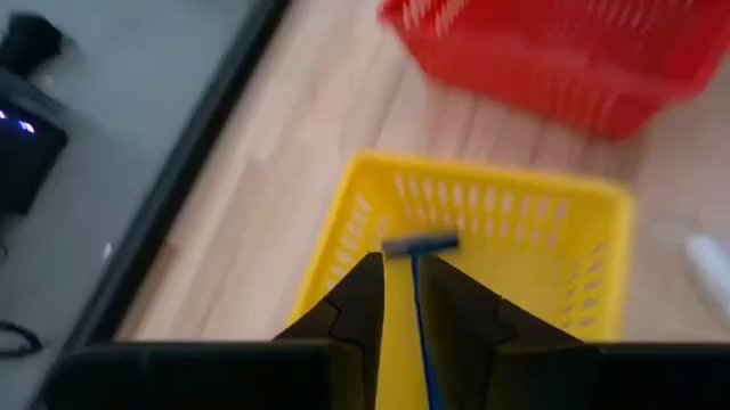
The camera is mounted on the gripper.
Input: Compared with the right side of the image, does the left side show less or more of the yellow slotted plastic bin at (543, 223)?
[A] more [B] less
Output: B
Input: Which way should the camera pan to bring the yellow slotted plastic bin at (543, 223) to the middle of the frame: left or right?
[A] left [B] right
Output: B
